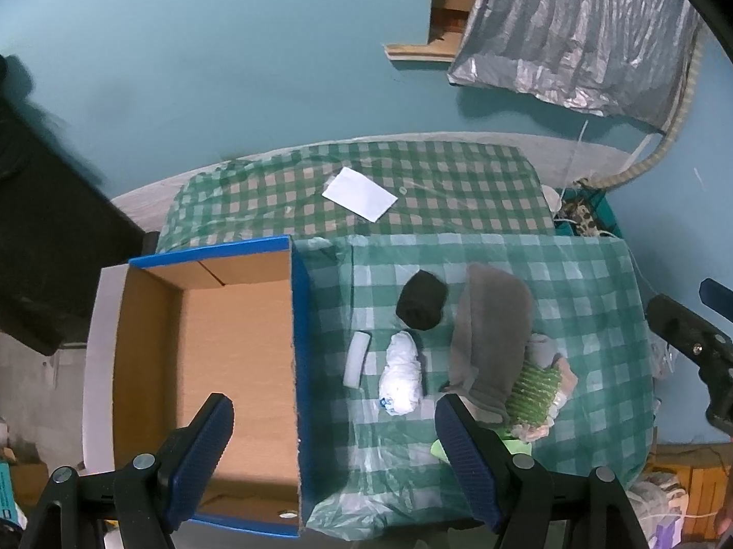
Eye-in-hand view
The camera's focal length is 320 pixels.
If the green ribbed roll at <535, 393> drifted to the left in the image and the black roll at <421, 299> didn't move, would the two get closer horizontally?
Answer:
yes
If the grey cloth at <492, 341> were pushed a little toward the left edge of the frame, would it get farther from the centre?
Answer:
no
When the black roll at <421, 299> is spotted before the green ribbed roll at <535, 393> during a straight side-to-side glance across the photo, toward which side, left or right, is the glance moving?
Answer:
right
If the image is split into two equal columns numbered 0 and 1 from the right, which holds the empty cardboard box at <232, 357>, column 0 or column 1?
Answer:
column 1
